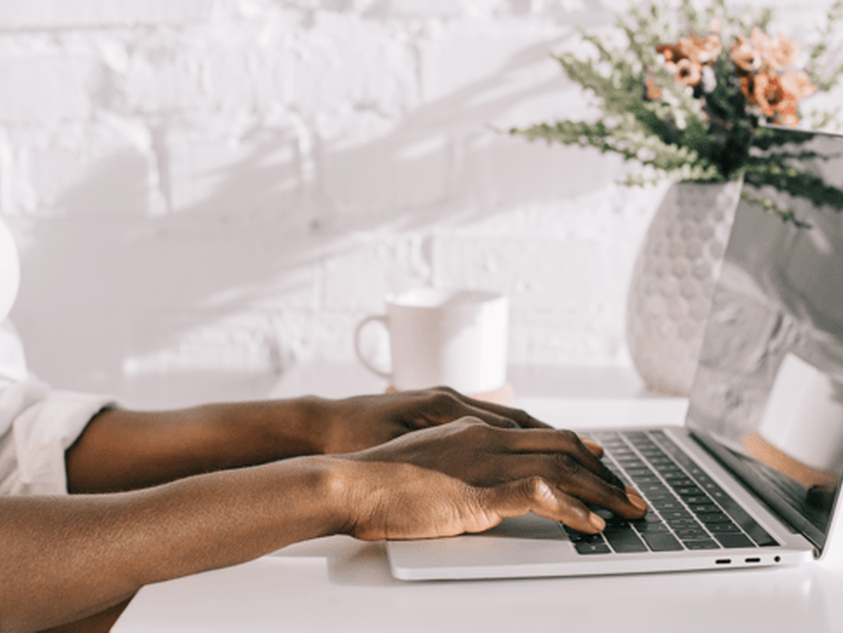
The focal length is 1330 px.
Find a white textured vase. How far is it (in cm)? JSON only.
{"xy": [679, 281], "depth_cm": 107.3}
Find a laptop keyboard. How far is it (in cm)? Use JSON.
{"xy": [668, 502], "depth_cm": 81.8}
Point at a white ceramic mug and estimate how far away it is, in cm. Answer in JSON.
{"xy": [444, 339], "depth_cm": 102.2}
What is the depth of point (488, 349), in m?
1.037
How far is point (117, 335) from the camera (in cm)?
128.3
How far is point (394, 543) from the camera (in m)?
0.759
